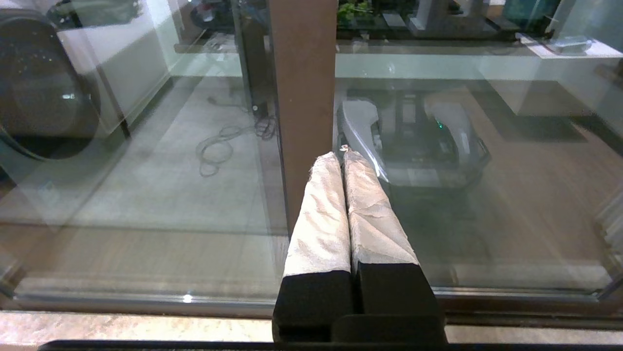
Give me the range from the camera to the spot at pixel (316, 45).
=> Estimated at 0.275 metres.
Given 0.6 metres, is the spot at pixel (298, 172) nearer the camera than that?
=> yes
